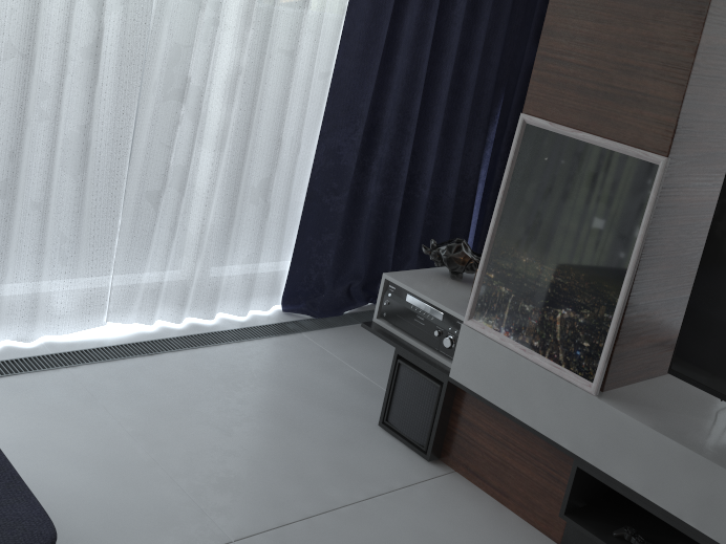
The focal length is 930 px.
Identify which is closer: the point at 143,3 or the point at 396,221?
the point at 143,3

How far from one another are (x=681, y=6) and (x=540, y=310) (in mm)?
961

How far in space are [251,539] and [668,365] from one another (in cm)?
138

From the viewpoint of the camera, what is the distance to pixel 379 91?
13.5 ft

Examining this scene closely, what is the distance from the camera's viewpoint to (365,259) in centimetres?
446

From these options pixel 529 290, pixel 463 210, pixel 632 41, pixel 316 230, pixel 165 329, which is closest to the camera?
pixel 632 41

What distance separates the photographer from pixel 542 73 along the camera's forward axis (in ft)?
9.22

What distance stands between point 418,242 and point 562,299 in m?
1.79

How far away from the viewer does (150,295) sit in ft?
12.0

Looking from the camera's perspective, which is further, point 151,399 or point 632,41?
point 151,399

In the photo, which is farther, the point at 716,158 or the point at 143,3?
the point at 143,3

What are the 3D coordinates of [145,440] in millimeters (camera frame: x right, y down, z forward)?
(-682, 525, 2945)

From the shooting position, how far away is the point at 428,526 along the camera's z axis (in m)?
2.86

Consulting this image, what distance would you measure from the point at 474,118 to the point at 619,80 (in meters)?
1.99

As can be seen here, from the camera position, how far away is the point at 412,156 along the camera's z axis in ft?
14.5

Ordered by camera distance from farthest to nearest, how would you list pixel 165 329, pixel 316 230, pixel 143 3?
1. pixel 316 230
2. pixel 165 329
3. pixel 143 3

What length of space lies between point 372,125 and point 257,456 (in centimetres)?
173

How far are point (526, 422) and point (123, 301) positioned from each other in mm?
1609

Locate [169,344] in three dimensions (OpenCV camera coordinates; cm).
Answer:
(-75, 28, 362)

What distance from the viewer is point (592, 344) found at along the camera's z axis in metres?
2.74

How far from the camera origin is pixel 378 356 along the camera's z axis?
3.95m

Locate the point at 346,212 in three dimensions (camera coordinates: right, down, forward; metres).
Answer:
(-0.08, -0.28, 4.29)

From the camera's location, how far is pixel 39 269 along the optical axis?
3.27 meters
